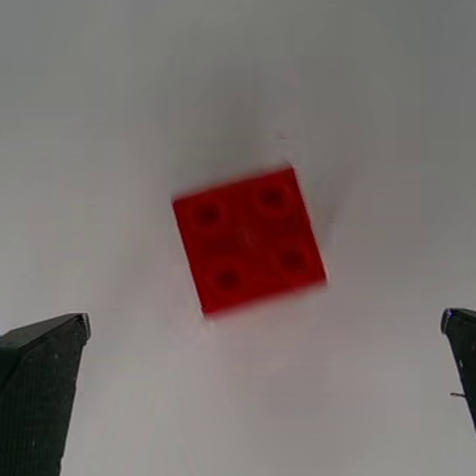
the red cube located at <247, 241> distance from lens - 5 in
